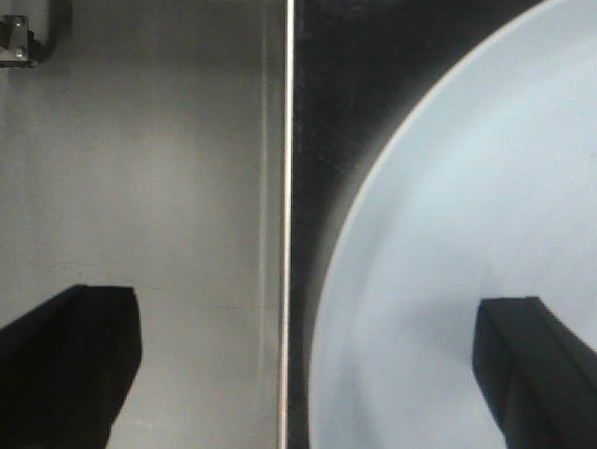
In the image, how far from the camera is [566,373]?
94 mm

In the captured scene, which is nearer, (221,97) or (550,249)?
(550,249)

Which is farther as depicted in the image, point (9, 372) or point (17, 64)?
point (17, 64)

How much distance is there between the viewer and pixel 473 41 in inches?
5.02

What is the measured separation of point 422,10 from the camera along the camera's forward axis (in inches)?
5.06

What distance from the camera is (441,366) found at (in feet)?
0.456

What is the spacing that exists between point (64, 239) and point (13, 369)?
35.50 inches

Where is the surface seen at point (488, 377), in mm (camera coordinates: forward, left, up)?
(114, -39, -31)

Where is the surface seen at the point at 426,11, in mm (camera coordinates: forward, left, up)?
(129, -30, 50)

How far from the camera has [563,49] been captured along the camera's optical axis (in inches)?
4.93

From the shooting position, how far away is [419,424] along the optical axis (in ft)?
0.462

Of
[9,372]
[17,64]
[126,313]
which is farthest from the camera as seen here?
[17,64]

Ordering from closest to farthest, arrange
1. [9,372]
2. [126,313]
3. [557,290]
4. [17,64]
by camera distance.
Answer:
[9,372] → [126,313] → [557,290] → [17,64]

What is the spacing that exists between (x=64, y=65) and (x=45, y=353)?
945 millimetres

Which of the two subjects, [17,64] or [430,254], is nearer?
[430,254]

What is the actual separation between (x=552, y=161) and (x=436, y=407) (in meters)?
0.067

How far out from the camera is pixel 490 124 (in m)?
0.128

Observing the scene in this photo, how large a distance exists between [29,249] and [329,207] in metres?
0.915

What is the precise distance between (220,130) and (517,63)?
82.9cm

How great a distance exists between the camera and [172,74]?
924mm

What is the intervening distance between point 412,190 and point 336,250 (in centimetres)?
2.3

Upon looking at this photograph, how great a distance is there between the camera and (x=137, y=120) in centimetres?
92.3

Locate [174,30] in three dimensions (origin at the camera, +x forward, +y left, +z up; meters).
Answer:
(0.926, 0.211, 0.330)
